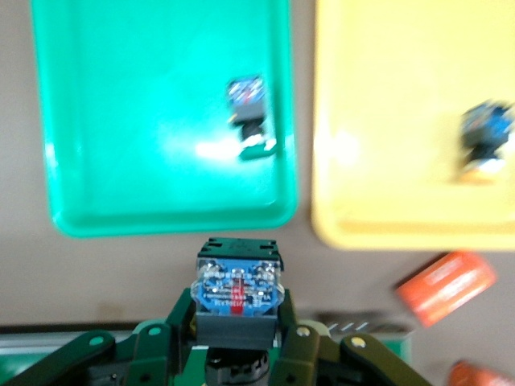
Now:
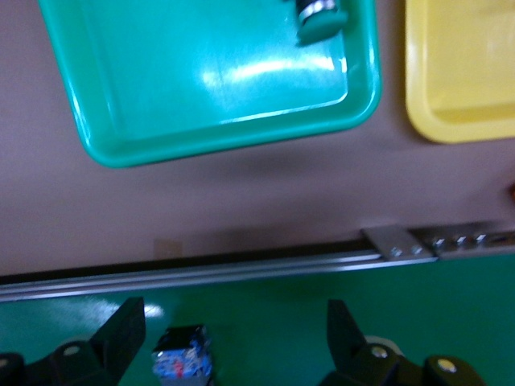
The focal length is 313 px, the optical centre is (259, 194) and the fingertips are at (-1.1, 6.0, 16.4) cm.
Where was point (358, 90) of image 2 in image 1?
[281, 200]
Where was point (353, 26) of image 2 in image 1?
[280, 154]
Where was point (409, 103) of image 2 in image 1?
[318, 214]
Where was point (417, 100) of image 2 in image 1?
[325, 212]
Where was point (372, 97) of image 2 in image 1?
[291, 206]
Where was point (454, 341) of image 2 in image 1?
out of view
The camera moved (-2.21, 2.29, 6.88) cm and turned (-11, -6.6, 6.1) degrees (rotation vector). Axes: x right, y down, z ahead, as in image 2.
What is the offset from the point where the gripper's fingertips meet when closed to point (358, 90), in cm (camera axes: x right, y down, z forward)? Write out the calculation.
Match in image 1: (281, 200)
Lens distortion: small
Without the rotation = (281, 200) rotated by (11, 6.6, -6.1) degrees = (316, 135)
Parallax in y = 135 - 90 = 45 px
Pixels from centre = 135 - 194 = -59 px
Depth = (focal length * move down - pixels from centre * move ahead) / parallax = (313 * 2.29 - (-59) * 6.88) / 45 = (716.77 - (-405.92)) / 45 = 1122.69 / 45 = 24.9 cm
Right of the camera = (x - centre x) * depth / focal length = (358 - 259) * 24.9 / 313 = 7.9 cm
Down from the camera = (y - centre y) * depth / focal length = (90 - 194) * 24.9 / 313 = -8.3 cm
From the fingertips = (right, down, depth) - fingertips = (7.9, -8.3, 24.9) - (-1.1, 6.0, 16.4) = (9.0, -14.3, 8.5) cm
Is that point where the fingertips would close? no
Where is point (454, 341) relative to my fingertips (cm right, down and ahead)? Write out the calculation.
Match in image 1: out of view, so can't triangulate
Estimated depth: about 23.8 cm
Right of the camera: about 15.0 cm
Down from the camera: about 11.4 cm
From the fingertips = (right, down, depth) - fingertips = (15.0, 11.4, 23.8) - (-1.1, 6.0, 16.4) = (16.1, 5.4, 7.4) cm
Is that point where the fingertips would close? no
